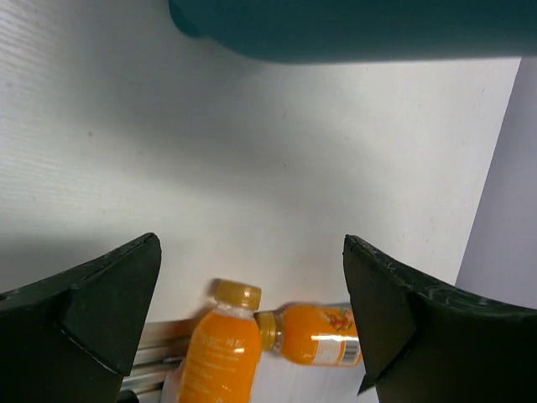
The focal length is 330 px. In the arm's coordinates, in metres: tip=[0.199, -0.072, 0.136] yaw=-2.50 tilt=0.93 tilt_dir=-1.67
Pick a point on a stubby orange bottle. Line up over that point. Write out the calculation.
Stubby orange bottle: at (224, 348)
Going straight down, the gripper lands at: (141, 195)
Error right in the picture ≈ 0.036 m
Error up in the picture ≈ -0.124 m
Picture right, in the arm's axes = (cos(yaw), sin(yaw)) = (cos(-2.50), sin(-2.50)) = (-0.801, -0.598)
Picture up, in the arm's axes = (-sin(yaw), cos(yaw)) = (0.598, -0.801)
Move = error right · picture right + error up · picture up = 0.036 · (-0.801, -0.598) + (-0.124) · (0.598, -0.801) = (-0.103, 0.078) m
New position = tip + move = (0.199, -0.072) + (-0.103, 0.078) = (0.096, 0.006) m
Length of the move = √((-0.103)² + 0.078²) = 0.129 m
Lined up already (within 0.02 m)? 0.129 ≥ 0.02, so no
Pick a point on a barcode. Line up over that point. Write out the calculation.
Barcode: at (351, 353)
Going straight down, the gripper lands at: (141, 195)
Error right in the picture ≈ 0.176 m
Error up in the picture ≈ -0.186 m
Picture right, in the arm's axes = (cos(yaw), sin(yaw)) = (cos(-2.50), sin(-2.50)) = (-0.801, -0.598)
Picture up, in the arm's axes = (-sin(yaw), cos(yaw)) = (0.598, -0.801)
Move = error right · picture right + error up · picture up = 0.176 · (-0.801, -0.598) + (-0.186) · (0.598, -0.801) = (-0.252, 0.044) m
New position = tip + move = (0.199, -0.072) + (-0.252, 0.044) = (-0.053, -0.028) m
Length of the move = √((-0.252)² + 0.044²) = 0.256 m
Lined up already (within 0.02 m)? 0.256 ≥ 0.02, so no
